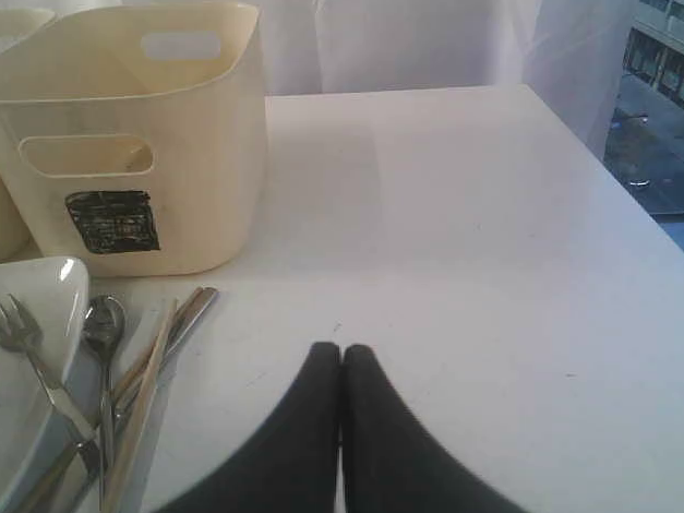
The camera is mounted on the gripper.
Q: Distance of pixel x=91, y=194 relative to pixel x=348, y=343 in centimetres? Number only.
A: 18.6
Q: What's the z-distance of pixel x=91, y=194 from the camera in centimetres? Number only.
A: 33.9
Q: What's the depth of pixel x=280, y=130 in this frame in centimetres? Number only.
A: 59.4
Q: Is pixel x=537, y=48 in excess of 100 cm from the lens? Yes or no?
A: no
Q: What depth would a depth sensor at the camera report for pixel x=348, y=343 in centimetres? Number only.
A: 33.3
